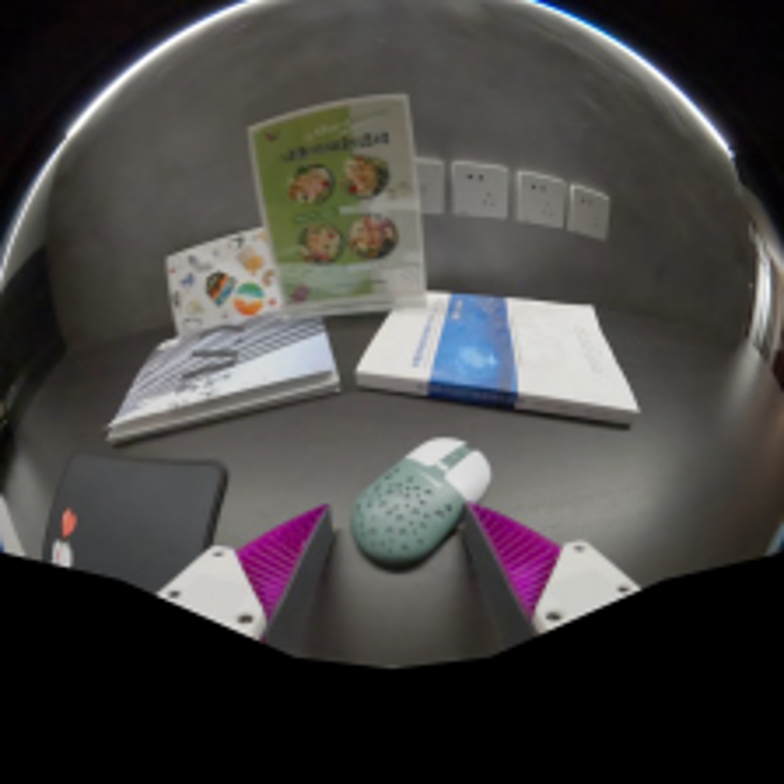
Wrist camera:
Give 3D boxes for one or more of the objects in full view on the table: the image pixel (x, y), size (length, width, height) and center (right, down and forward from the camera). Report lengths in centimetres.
green and white mouse: [418, 502], [10.1, 5.2, 3.5], [2.1, 7.2, 19.0] cm

